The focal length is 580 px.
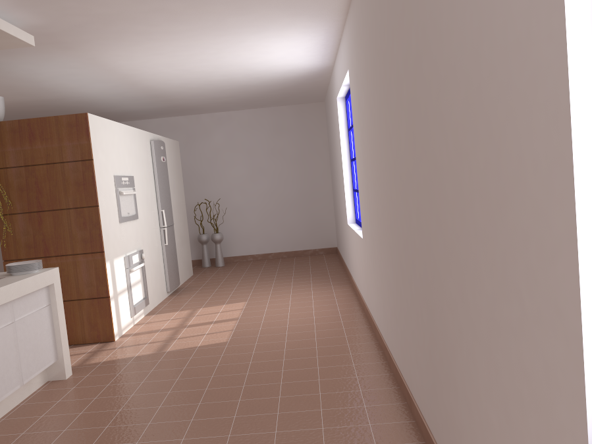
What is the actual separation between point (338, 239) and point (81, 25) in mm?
5777

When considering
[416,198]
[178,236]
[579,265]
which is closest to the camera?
[579,265]

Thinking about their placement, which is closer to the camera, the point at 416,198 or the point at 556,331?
the point at 556,331

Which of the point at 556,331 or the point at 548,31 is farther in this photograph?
the point at 556,331

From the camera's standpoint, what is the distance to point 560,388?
1.14 metres

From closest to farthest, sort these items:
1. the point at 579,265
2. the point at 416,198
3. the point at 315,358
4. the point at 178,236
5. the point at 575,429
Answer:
1. the point at 579,265
2. the point at 575,429
3. the point at 416,198
4. the point at 315,358
5. the point at 178,236

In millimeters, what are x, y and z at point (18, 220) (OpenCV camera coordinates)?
(-2410, -14, 5035)

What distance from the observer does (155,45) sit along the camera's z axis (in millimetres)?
4930

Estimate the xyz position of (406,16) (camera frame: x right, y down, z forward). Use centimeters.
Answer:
(43, -80, 230)

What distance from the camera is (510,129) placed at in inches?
50.7

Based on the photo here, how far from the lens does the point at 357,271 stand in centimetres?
594

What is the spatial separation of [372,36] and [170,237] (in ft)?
15.2

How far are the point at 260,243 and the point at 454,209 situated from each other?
8.02m

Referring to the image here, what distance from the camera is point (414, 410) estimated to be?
9.59 feet

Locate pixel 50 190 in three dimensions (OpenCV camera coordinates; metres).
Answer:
(-2.12, -0.27, 5.01)

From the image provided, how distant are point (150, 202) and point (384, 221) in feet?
12.9

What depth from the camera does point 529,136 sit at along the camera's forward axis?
46.7 inches

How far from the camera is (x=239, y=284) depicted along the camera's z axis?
753cm

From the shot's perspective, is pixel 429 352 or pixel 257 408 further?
pixel 257 408

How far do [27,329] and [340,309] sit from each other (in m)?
2.84

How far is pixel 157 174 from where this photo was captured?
7000 millimetres

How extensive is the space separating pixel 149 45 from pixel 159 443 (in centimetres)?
332

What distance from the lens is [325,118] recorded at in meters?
9.60
